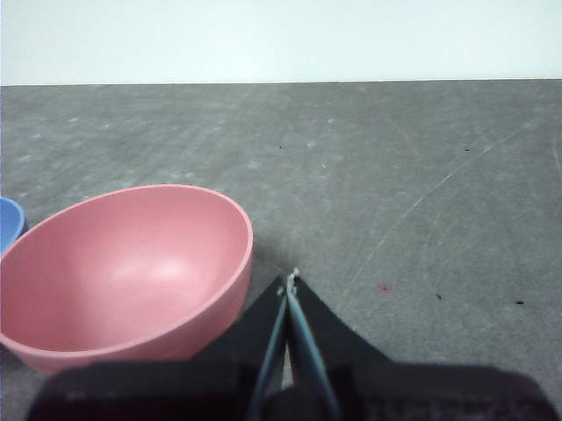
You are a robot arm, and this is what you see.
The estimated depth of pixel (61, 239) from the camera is 27.3 centimeters.
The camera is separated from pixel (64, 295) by 26.4 centimeters.
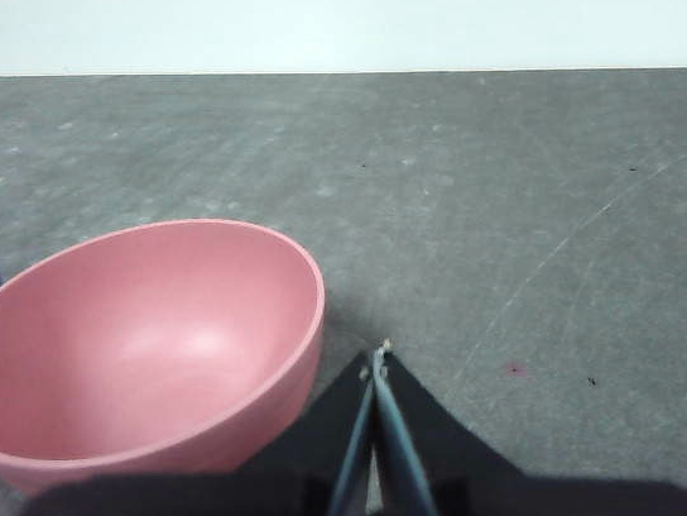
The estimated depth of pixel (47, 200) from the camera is 50.4 centimeters.
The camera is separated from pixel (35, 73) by 86.3 centimeters.
